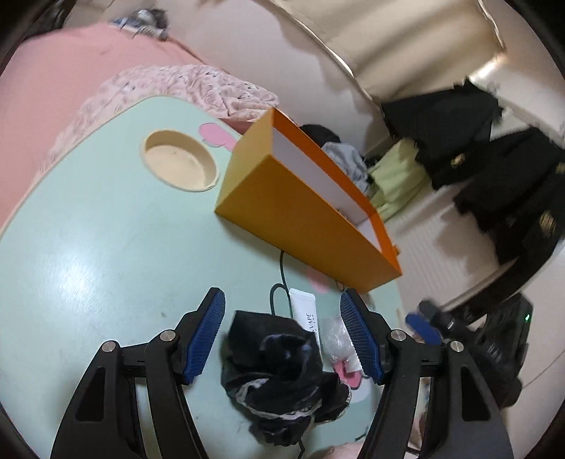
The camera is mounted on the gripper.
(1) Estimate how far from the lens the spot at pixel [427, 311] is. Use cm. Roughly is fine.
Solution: It's about 19cm away.
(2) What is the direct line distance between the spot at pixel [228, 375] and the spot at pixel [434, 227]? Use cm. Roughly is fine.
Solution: Around 100cm.
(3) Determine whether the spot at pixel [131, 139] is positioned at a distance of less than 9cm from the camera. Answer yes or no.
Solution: No.
